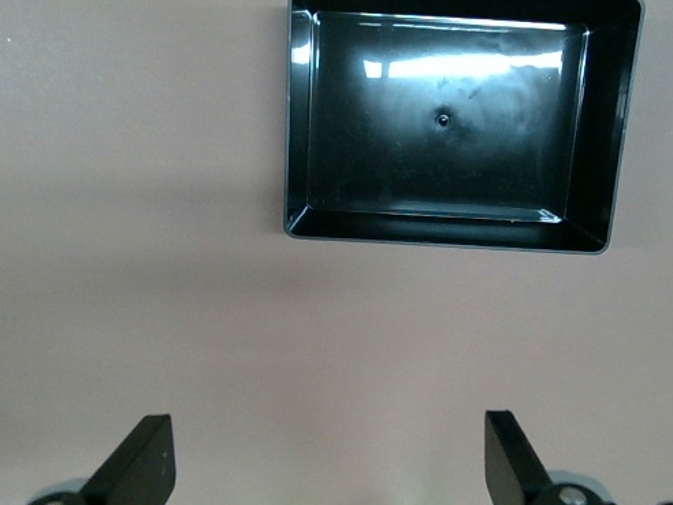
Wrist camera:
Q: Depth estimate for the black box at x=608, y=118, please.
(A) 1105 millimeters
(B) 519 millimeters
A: B
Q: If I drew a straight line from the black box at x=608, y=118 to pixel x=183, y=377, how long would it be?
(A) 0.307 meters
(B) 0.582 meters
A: B
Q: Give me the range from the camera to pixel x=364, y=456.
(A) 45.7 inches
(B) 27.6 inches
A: B
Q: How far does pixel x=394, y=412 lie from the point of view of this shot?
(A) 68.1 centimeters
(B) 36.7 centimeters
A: A
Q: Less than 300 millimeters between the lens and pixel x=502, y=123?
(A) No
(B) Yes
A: A
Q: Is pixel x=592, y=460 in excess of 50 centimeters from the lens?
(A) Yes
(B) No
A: A
